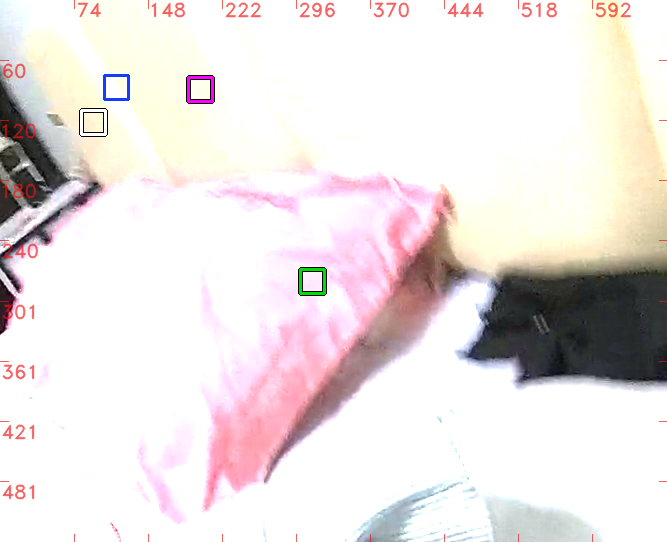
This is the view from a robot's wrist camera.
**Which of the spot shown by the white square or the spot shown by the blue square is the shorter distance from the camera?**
spot shown by the blue square

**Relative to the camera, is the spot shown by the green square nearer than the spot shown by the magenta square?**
yes

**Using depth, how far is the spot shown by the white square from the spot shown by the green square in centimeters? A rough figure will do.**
92

